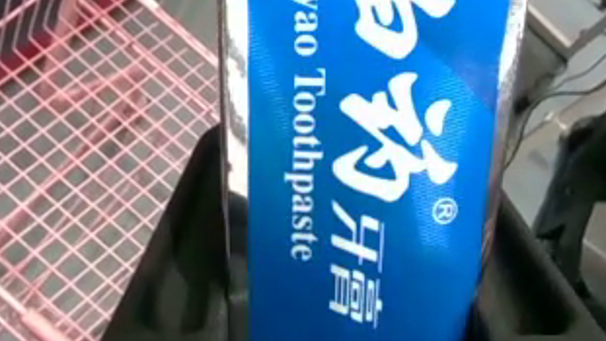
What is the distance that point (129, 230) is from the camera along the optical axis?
1.242 metres

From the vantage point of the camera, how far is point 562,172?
5.631 ft

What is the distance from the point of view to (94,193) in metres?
1.251

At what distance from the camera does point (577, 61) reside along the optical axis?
6.549ft

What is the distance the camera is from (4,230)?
3.672 ft

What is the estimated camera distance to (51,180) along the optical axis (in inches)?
46.96

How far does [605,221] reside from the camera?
1.443 meters
